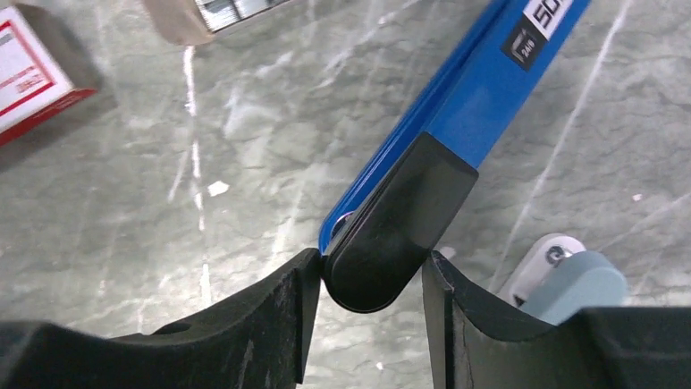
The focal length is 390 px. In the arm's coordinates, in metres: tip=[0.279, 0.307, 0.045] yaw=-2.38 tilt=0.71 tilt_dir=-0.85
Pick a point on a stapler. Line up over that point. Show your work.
Stapler: pixel (486, 90)
Spot straight below the gripper: (371, 261)
Offset right in the picture ≈ 0.042 m
Offset up in the picture ≈ 0.063 m
Picture right, in the arm's axes = (cos(yaw), sin(yaw)) = (cos(-2.38), sin(-2.38)) = (-0.724, -0.690)
Picture up, in the arm's axes = (-sin(yaw), cos(yaw)) = (0.690, -0.724)
Move = offset right × picture right + offset up × picture up = 0.042 × (-0.724, -0.690) + 0.063 × (0.690, -0.724) = (0.013, -0.075) m
New position = tip + move = (0.279, 0.307) + (0.013, -0.075) = (0.292, 0.232) m
Distance to move = √(0.013² + (-0.075)²) = 0.076 m
Lined up before the move (within 0.02 m)? 0.076 ≥ 0.02, so no
